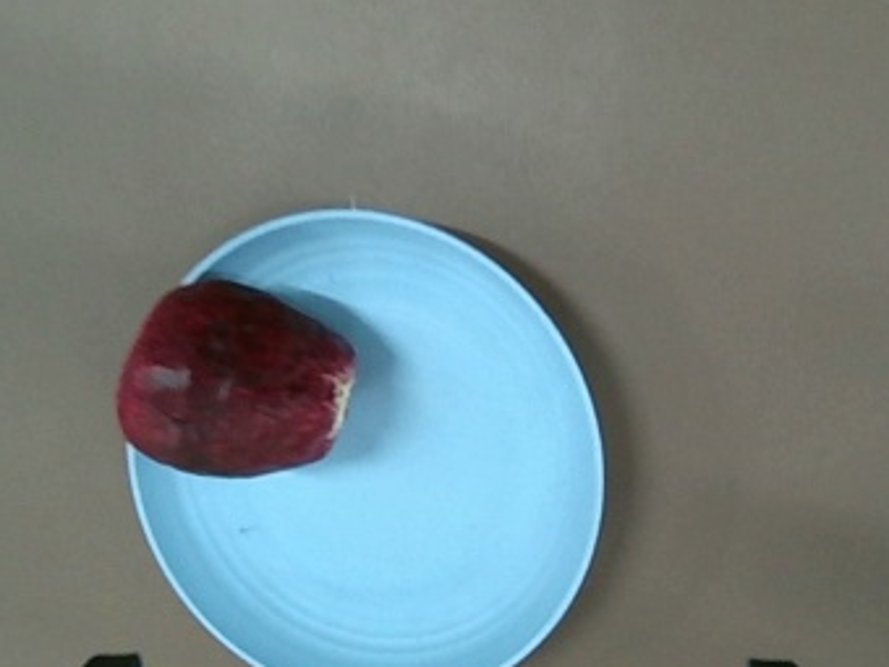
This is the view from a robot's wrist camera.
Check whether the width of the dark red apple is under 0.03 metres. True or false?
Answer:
false
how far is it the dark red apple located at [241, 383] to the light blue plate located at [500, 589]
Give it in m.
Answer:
0.131
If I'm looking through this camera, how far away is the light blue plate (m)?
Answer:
0.403
